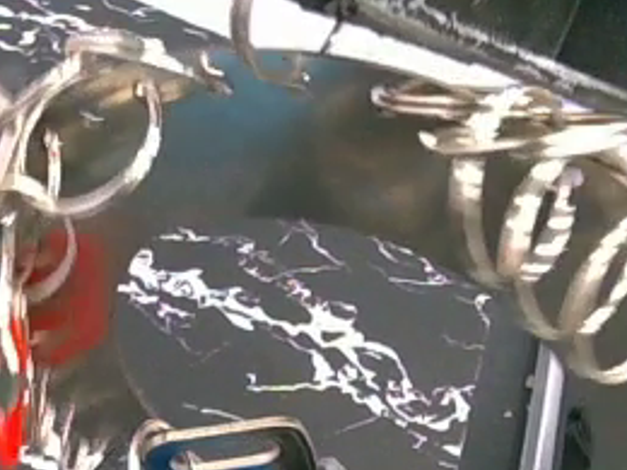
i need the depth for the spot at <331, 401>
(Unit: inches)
Around 20.2 in
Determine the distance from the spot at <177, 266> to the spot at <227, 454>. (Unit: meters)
Around 0.424 m
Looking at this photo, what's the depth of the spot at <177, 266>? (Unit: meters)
Around 0.551 m
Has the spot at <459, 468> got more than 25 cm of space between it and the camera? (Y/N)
Y
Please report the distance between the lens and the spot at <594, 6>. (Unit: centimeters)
Around 16.6 cm
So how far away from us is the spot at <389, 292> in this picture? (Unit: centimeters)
Around 58.9 cm
